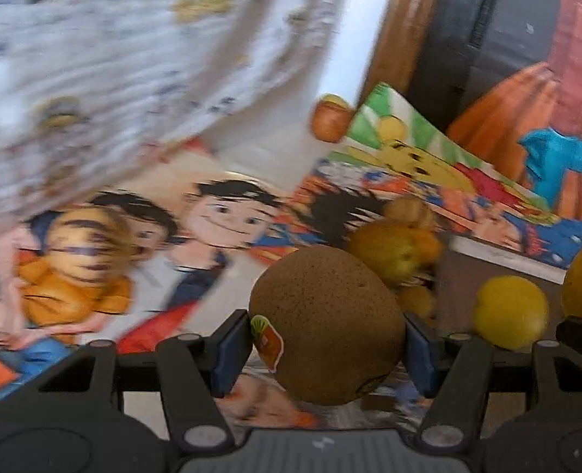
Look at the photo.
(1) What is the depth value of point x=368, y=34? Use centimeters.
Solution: 61.6cm
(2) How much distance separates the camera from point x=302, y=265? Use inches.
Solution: 5.2in
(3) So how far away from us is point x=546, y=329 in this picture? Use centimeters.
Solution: 30.0cm
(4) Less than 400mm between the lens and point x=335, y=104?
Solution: Nope
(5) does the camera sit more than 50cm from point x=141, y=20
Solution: Nope
